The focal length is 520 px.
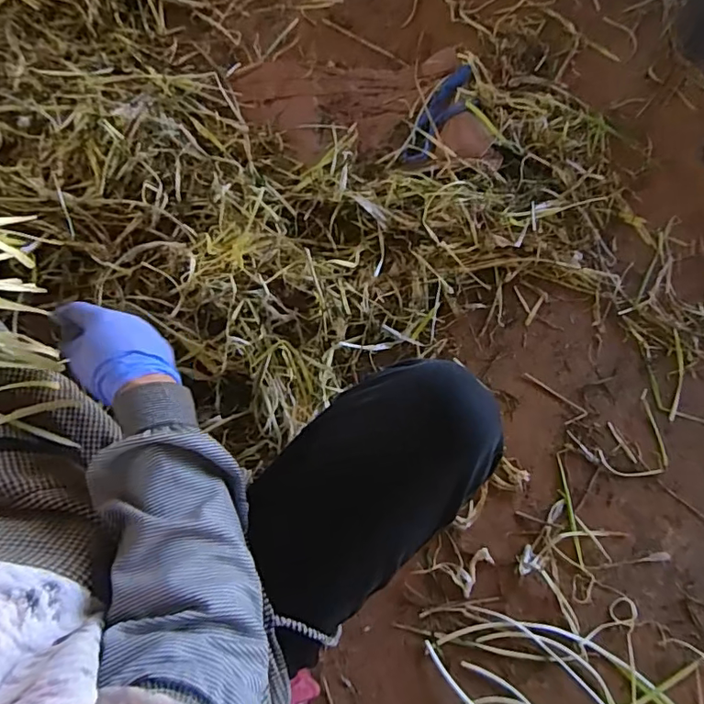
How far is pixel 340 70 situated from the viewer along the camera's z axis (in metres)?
1.084

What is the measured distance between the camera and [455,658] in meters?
0.680

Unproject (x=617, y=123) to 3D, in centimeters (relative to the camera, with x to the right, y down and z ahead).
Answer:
(54.6, -46.6, 103.7)

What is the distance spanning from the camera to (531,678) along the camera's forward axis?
0.668 meters

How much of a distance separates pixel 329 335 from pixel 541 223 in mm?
424

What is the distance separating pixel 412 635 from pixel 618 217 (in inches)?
31.39

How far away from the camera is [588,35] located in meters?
1.136

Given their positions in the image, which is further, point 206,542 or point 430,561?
point 430,561

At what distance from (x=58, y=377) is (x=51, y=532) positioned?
173mm

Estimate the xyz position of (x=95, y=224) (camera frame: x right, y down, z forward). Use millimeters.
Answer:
(-401, -202, 883)

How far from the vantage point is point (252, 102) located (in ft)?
3.426

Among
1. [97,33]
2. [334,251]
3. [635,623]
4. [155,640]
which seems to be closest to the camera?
[155,640]

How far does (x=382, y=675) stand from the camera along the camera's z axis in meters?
0.685

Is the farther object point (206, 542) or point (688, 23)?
point (688, 23)

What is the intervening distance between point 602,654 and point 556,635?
6.7 cm

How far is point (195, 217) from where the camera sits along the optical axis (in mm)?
861

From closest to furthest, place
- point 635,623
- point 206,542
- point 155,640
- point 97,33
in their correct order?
1. point 155,640
2. point 206,542
3. point 635,623
4. point 97,33

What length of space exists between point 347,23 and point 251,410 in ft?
2.922

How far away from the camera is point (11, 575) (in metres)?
0.321

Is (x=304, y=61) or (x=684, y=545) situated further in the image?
(x=304, y=61)

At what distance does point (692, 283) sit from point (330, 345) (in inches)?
25.96

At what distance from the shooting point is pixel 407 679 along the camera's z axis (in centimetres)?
67.9

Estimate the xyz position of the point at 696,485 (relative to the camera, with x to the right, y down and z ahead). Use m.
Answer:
(0.534, 0.206, 0.757)
